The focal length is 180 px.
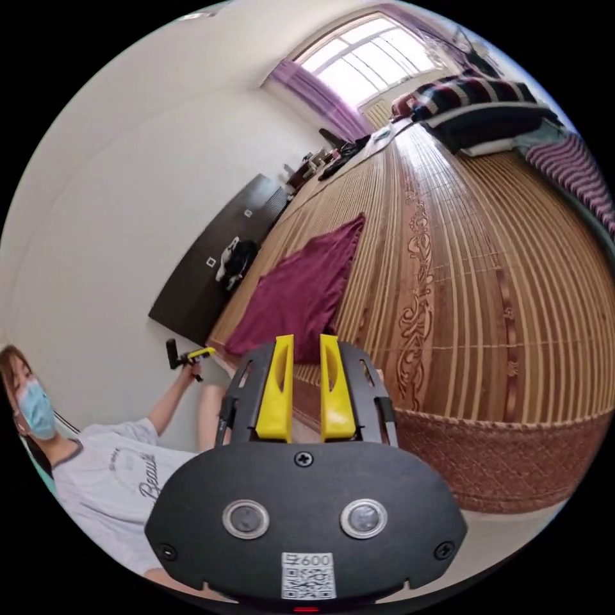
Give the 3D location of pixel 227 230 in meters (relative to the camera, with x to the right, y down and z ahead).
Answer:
(-0.880, -0.939, 1.769)

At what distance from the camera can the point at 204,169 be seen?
161.7 cm

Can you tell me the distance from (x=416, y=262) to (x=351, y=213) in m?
0.420

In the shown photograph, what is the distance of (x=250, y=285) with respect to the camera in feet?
3.596

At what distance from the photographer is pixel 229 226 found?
1785 millimetres

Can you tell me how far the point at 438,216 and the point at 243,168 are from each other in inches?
106.87

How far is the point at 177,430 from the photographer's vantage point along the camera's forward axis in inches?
50.99

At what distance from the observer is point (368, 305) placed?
299 mm

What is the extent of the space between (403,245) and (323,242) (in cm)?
34.7

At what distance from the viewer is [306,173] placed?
2.048 meters

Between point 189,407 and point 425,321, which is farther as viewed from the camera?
point 189,407

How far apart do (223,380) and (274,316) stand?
1.603 meters

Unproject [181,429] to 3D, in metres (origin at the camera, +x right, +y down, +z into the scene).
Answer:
(-1.250, 1.149, 1.329)

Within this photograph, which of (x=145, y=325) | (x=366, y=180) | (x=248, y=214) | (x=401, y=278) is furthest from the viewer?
(x=248, y=214)

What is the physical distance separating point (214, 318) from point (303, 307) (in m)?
1.495

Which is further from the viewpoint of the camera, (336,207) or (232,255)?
(232,255)

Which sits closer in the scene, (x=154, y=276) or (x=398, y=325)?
(x=398, y=325)

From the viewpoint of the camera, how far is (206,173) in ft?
5.381

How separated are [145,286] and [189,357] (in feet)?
4.474

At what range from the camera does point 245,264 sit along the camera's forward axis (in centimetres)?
141.1

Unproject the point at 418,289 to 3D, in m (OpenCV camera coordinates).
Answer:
(0.149, -0.034, 0.212)

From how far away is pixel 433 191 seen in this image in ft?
0.860

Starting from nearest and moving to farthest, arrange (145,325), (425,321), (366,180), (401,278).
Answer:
(425,321)
(401,278)
(366,180)
(145,325)
